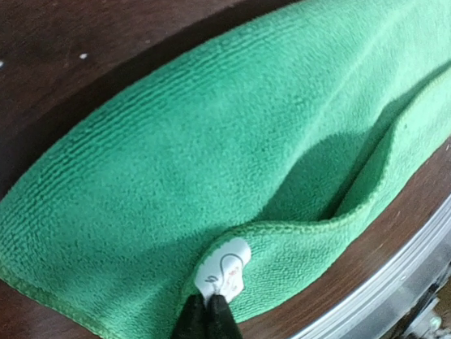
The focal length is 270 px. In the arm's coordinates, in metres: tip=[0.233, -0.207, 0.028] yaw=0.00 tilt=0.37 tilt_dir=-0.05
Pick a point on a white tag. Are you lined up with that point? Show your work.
White tag: pixel (221, 275)
Where the gripper would land: (186, 265)
Gap right in the image ≈ 0.007 m
Gap up in the image ≈ 0.013 m (as if seen from straight overhead; perspective puts the point's pixel below the landing spot)
Image right, in the arm's axes = (cos(yaw), sin(yaw)) = (cos(0.00), sin(0.00)) = (1.000, 0.000)
Image up, in the arm's axes = (-sin(yaw), cos(yaw)) = (0.000, 1.000)
Move = gap right · image right + gap up · image up = 0.007 · (1.000, 0.000) + 0.013 · (0.000, 1.000) = (0.007, 0.013) m
Target = tip + move = (0.233, -0.207) + (0.007, 0.013) = (0.240, -0.194) m
Distance to move = √(0.007² + 0.013²) = 0.015 m
Lined up (within 0.02 m)? 0.015 < 0.02, so yes
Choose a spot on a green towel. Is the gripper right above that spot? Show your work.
Green towel: pixel (283, 131)
Where the gripper would land: (186, 265)
Gap right in the image ≈ 0.030 m
Gap up in the image ≈ 0.061 m
Image right, in the arm's axes = (cos(yaw), sin(yaw)) = (cos(0.00), sin(0.00)) = (1.000, 0.000)
Image up, in the arm's axes = (-sin(yaw), cos(yaw)) = (0.000, 1.000)
Move = gap right · image right + gap up · image up = 0.030 · (1.000, 0.000) + 0.061 · (0.000, 1.000) = (0.030, 0.061) m
Target = tip + move = (0.233, -0.207) + (0.030, 0.061) = (0.263, -0.146) m
Distance to move = √(0.030² + 0.061²) = 0.068 m
Lined up (within 0.02 m)? 0.068 ≥ 0.02, so no
